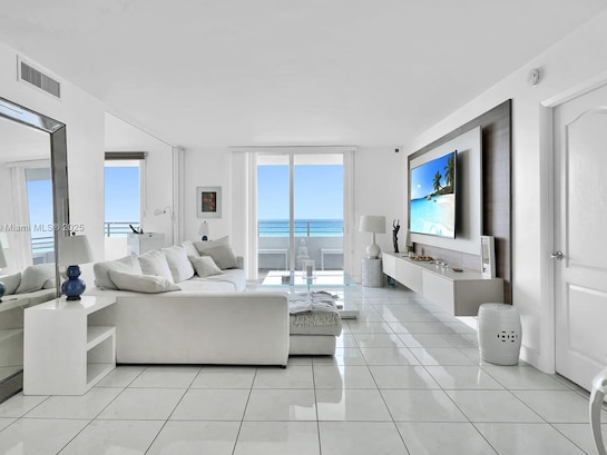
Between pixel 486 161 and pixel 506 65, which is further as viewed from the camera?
pixel 486 161

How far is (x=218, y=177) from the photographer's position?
6629 mm

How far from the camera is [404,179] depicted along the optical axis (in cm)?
639

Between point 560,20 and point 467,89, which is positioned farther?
point 467,89

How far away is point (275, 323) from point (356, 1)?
2226 millimetres

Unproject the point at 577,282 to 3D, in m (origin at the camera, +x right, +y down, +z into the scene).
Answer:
(1.89, 0.38, 2.60)

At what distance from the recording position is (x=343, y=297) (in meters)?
5.36

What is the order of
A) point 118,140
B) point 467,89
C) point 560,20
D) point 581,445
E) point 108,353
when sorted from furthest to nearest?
point 118,140 > point 467,89 > point 108,353 > point 560,20 > point 581,445

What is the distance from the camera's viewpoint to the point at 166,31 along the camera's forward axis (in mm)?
2407

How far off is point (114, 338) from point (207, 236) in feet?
11.6

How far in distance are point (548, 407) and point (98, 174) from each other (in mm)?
4160

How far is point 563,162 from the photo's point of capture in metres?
2.74

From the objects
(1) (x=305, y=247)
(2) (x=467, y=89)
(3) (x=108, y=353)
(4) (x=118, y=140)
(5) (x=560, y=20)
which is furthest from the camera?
(1) (x=305, y=247)

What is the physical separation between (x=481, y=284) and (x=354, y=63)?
2.20 m

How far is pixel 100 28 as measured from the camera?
235cm

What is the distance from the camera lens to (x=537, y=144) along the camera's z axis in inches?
114

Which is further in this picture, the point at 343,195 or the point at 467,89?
the point at 343,195

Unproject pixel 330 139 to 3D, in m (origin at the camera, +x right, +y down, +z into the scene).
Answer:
(0.42, -1.39, 5.91)

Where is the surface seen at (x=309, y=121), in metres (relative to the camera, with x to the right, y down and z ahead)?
(0.07, -1.35, 4.77)

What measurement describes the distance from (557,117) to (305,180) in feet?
14.3

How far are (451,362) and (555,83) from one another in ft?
7.37

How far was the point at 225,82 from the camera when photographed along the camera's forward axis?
3.33 metres

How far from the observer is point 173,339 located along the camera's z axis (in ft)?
9.48
